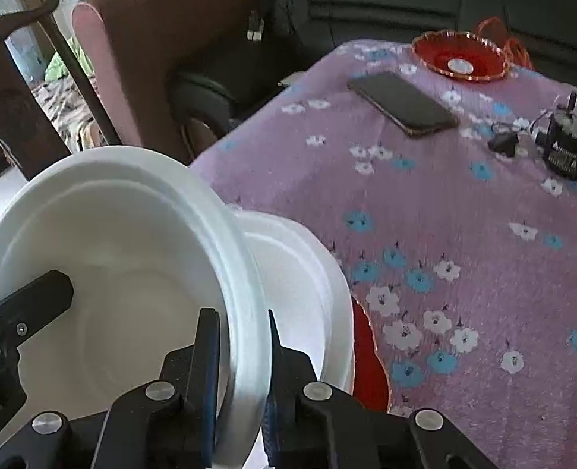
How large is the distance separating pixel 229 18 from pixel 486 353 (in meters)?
1.58

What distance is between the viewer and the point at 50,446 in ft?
0.17

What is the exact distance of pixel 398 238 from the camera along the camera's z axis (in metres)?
0.29

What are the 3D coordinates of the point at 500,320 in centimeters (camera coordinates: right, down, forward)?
(15.6, 6.2, 22.9)

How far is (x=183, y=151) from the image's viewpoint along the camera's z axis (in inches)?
57.05

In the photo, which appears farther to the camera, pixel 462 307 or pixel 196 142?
pixel 196 142

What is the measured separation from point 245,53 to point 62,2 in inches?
88.94

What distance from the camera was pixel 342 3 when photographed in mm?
1251

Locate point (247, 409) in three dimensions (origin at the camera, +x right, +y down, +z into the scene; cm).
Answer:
(-0.9, 4.2, 8.1)

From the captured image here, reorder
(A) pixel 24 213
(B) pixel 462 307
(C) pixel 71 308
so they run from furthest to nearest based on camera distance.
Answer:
(B) pixel 462 307 → (C) pixel 71 308 → (A) pixel 24 213

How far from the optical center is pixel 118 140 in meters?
0.77

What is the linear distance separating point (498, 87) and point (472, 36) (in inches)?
5.41

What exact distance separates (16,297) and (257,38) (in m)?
1.51

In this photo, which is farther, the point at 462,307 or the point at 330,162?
the point at 330,162

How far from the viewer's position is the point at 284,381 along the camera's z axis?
8.5cm

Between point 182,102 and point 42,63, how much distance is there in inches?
86.05

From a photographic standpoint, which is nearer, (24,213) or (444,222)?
(24,213)

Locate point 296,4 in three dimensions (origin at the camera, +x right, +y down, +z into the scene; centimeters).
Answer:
(6.8, -96.4, 132.7)

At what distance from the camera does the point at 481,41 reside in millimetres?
492

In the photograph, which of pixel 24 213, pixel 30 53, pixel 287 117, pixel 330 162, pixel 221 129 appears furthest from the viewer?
pixel 30 53

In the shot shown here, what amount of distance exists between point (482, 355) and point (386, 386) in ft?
0.31

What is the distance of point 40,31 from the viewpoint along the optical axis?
2185mm

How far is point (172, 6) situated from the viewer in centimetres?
110.7
